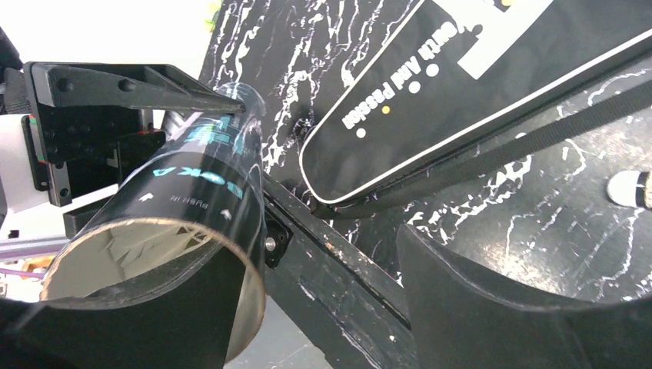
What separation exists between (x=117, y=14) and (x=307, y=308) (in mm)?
549

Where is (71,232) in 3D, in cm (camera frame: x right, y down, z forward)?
(-17.0, 3.0, 21.9)

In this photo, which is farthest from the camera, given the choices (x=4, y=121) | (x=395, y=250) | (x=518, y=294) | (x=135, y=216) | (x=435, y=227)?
(x=395, y=250)

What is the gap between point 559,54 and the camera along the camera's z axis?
27.5 centimetres

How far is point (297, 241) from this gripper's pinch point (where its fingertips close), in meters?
0.333

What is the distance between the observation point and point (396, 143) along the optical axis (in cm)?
36.0

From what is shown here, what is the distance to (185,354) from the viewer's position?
0.085m

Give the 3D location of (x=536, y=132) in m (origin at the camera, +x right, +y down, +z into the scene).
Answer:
(0.187, -0.049, 0.294)

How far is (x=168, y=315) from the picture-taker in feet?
0.249

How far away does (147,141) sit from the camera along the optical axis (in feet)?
0.882

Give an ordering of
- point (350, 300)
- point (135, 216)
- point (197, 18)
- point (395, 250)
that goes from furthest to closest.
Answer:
1. point (197, 18)
2. point (350, 300)
3. point (395, 250)
4. point (135, 216)

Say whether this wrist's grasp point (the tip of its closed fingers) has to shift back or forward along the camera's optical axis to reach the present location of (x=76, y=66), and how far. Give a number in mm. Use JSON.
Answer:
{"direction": "forward", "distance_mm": 52}

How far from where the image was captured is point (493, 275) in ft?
0.288

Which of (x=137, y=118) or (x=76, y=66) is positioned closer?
(x=76, y=66)

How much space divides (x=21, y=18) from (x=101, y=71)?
1.354 feet

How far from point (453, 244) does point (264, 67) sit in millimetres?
372

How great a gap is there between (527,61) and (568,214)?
0.138 meters

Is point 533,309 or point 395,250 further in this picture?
point 395,250

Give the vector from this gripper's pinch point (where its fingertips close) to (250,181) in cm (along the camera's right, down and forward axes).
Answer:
(-3.6, -2.3, 1.4)

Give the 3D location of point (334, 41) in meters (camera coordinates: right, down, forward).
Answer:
(0.010, -0.190, 0.430)

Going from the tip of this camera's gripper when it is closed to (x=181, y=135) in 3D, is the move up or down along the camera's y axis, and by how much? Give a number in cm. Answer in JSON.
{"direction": "up", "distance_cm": 4.9}

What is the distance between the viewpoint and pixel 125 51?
0.565 m

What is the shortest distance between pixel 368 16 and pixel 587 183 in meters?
0.291

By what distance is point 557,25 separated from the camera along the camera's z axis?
276 mm

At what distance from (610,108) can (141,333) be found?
13.55 inches

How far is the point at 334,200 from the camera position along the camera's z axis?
39.5 centimetres

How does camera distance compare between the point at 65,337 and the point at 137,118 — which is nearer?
the point at 65,337
